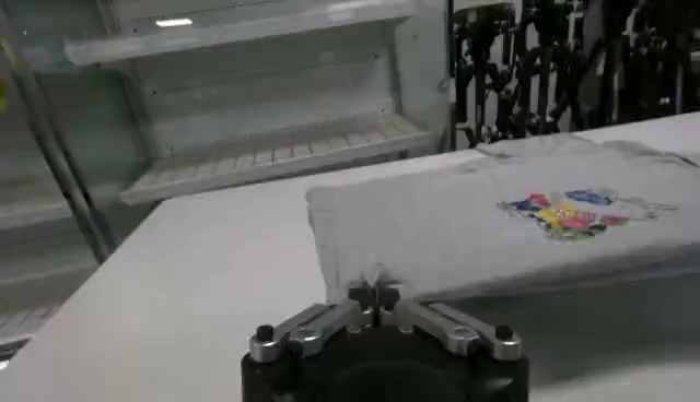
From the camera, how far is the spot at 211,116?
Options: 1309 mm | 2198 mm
1309 mm

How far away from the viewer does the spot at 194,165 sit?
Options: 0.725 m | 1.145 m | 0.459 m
1.145 m

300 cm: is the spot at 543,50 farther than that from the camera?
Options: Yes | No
No

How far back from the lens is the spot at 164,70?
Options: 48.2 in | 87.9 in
48.2 in

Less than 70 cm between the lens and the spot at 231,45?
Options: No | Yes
No

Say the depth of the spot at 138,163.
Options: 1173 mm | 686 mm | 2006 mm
1173 mm

